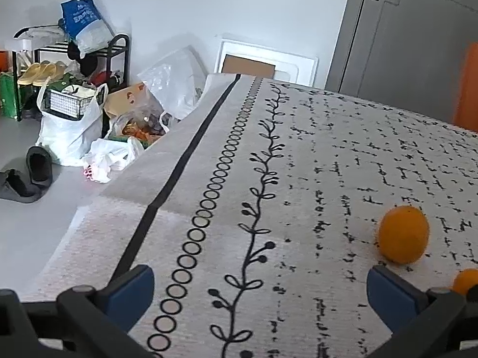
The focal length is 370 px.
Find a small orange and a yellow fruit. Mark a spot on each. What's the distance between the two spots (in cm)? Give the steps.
Small orange: pixel (403, 235), depth ≈ 21.8 cm
Yellow fruit: pixel (465, 279), depth ≈ 20.3 cm
Offset across the image ≈ 5.0 cm
Depth offset = 21.8 - 20.3 = 1.5 cm
Distance = sqrt(offset across the image^2 + depth offset^2) = sqrt(5.0^2 + 1.5^2) = 5.2 cm
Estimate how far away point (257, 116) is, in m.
0.391
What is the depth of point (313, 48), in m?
1.630
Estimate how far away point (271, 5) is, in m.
1.545
